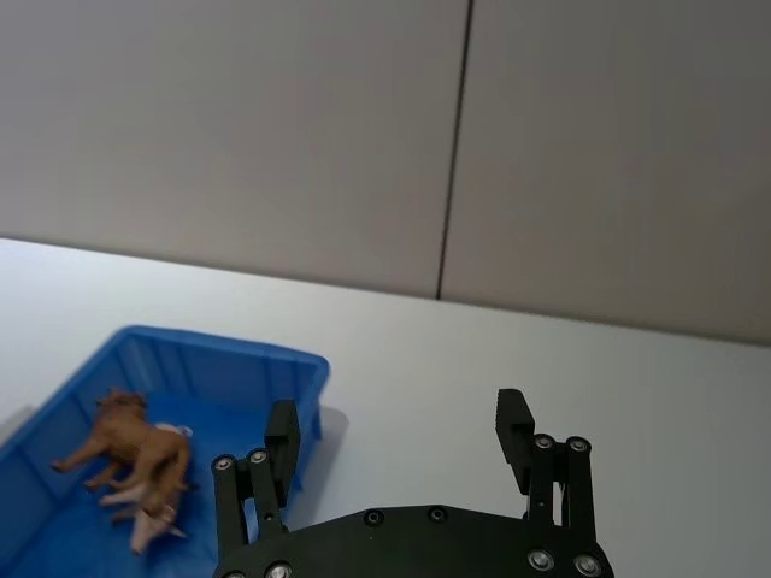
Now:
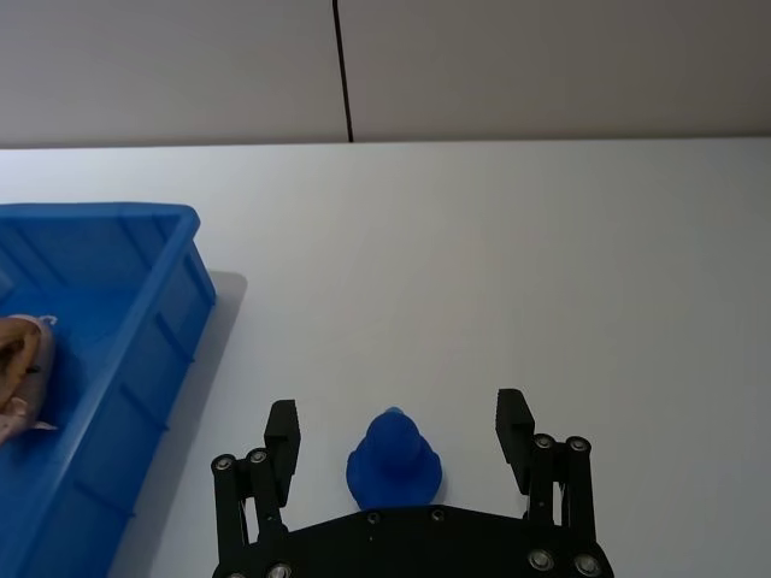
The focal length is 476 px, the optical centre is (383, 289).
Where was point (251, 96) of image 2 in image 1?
[363, 252]
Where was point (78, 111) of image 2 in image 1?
[217, 240]
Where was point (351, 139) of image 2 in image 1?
[438, 296]
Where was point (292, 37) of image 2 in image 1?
[409, 216]
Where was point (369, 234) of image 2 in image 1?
[455, 391]
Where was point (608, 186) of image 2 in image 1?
[668, 378]
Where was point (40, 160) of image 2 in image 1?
[175, 274]
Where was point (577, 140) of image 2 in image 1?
[639, 327]
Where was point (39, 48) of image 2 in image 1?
[205, 194]
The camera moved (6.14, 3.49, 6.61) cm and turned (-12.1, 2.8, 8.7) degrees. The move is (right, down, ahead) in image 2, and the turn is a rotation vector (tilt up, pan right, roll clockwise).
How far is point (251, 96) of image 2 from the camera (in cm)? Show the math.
In image 1: (363, 252)
Lens distortion: small
Corrected for the turn = (363, 252) rotated by (12.1, -2.8, -8.7) degrees = (325, 153)
Parallax in x = 325 - 251 = 74 px
Pixels from centre = 325 - 383 = -58 px
Depth = (focal length * move right - pixels from centre * move ahead) / parallax = (476 * 6.14 - (-58) * 6.61) / 74 = (2922.64 - (-383.38)) / 74 = 3306.02 / 74 = 44.7 cm
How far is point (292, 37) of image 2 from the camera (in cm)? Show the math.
In image 1: (409, 216)
Lens distortion: small
Corrected for the turn = (409, 216) rotated by (12.1, -2.8, -8.7) degrees = (367, 107)
Parallax in x = 367 - 292 = 75 px
Pixels from centre = 367 - 383 = -16 px
Depth = (focal length * move right - pixels from centre * move ahead) / parallax = (476 * 6.14 - (-16) * 6.61) / 75 = (2922.64 - (-105.76)) / 75 = 3028.4 / 75 = 40.4 cm
